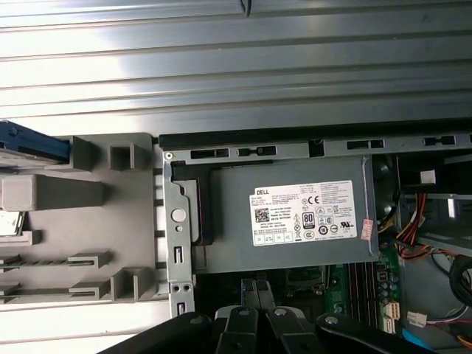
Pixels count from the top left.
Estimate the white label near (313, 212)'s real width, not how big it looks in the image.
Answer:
approx. 4.2 centimetres
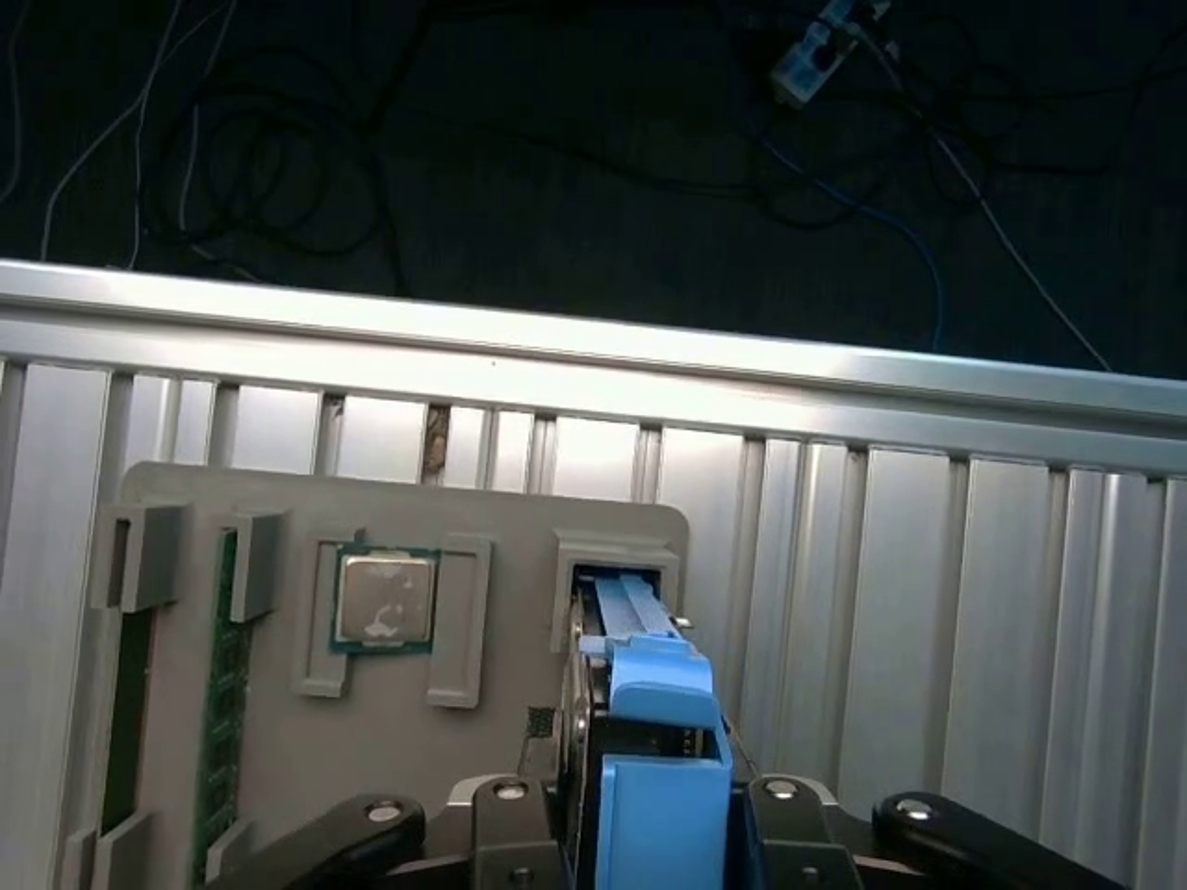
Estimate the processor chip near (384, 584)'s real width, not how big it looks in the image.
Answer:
approx. 3.3 centimetres
